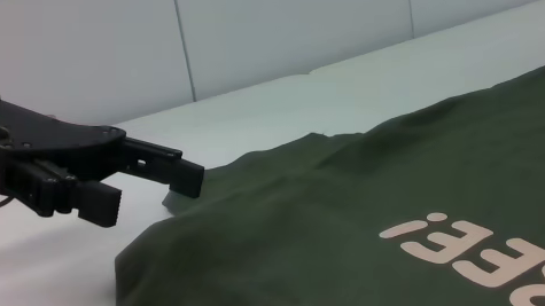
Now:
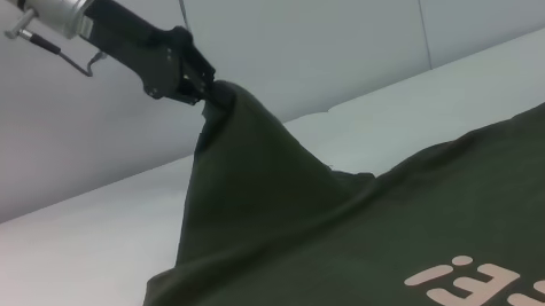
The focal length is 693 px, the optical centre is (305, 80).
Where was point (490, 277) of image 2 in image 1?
[464, 233]
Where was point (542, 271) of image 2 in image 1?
[517, 229]
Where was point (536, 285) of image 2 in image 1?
[508, 242]
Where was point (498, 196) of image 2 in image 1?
[475, 159]
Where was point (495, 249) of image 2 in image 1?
[470, 206]
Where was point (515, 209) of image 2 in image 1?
[492, 171]
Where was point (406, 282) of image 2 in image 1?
[381, 235]
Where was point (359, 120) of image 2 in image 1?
[340, 83]
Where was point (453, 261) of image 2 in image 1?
[428, 217]
